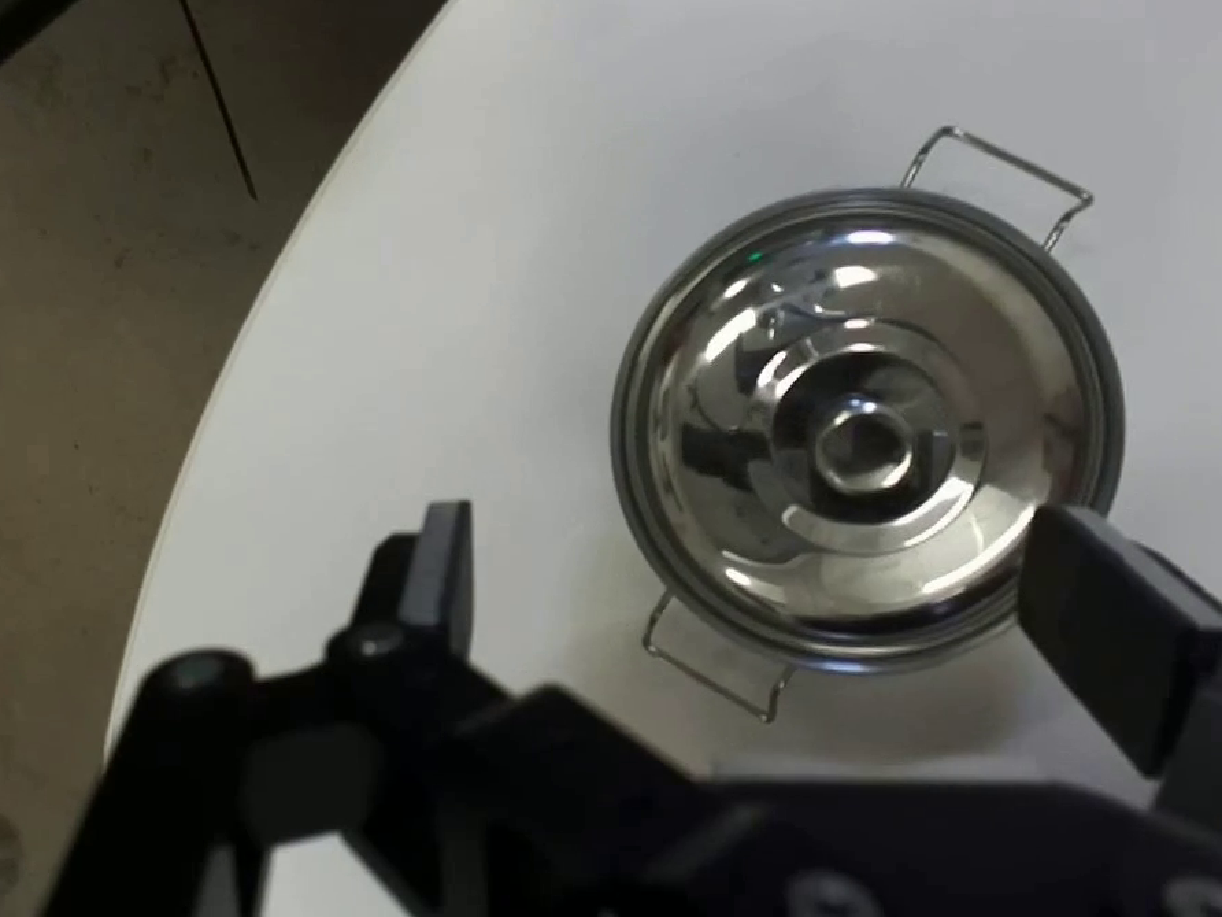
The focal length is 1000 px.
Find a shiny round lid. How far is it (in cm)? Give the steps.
Pixel: (866, 394)
Endpoints: (699, 613), (1021, 236)
Span in the image = √((1021 − 699)² + (613 − 236)²) = 496 px
Physical span ≈ 9.5 cm
Depth = focal length × physical span ÷ span in the image = 1000 × 9.5 ÷ 496 = 19.2 cm
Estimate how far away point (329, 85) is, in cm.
110.6
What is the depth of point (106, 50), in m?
1.157
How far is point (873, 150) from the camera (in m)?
0.238
